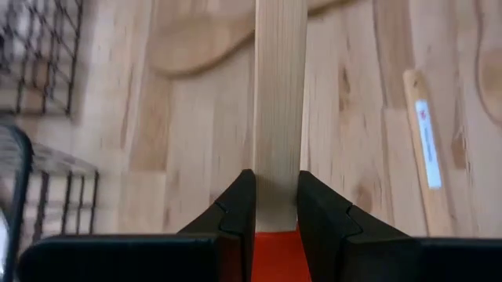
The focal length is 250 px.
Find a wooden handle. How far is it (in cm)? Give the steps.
Position in the image: (279, 184)
Edge pixels: (254, 115), (302, 116)
Size in the image = sqrt((302 - 254)**2 + (116 - 115)**2) = 48 px
True size ~ 1.7 cm
Depth = focal length * true size / size in the image = 250 * 1.7 / 48 = 8.9 cm
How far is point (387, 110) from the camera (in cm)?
27.1
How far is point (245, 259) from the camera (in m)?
0.071
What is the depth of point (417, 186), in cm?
25.8
